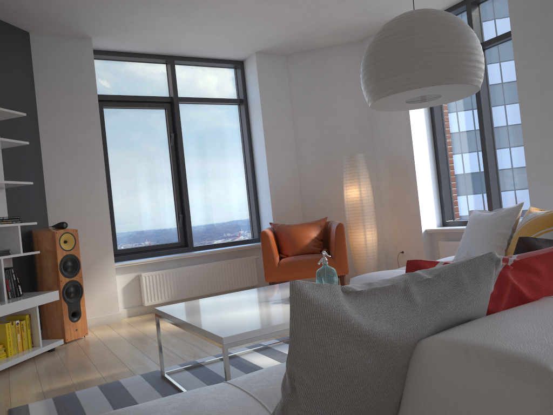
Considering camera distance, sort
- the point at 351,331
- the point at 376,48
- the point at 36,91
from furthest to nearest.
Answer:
the point at 36,91 → the point at 376,48 → the point at 351,331

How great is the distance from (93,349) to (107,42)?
127 inches

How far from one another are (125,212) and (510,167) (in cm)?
424

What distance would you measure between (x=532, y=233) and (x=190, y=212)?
3.98m

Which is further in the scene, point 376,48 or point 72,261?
point 72,261

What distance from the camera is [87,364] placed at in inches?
139

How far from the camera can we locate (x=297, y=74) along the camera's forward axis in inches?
245

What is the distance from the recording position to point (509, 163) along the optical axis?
16.2 feet

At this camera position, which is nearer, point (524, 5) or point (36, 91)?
point (524, 5)

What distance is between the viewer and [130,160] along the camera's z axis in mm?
5637

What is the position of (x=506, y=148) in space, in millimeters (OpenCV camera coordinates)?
(2372, -605, 4943)

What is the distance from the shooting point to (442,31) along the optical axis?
7.06 feet

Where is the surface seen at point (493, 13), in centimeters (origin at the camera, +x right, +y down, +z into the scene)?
(224, -200, 494)

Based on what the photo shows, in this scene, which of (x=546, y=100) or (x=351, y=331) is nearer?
(x=351, y=331)

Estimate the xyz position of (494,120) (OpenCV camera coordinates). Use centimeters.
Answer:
(229, -91, 503)

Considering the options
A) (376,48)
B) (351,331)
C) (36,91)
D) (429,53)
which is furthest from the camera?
(36,91)

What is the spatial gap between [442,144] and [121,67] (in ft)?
12.7

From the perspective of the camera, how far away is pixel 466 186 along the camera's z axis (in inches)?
213

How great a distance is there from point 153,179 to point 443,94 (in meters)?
4.10

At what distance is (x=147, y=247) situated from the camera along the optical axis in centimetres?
563

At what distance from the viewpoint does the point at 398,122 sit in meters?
5.58

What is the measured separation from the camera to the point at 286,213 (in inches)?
241

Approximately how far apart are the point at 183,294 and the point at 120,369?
212 centimetres
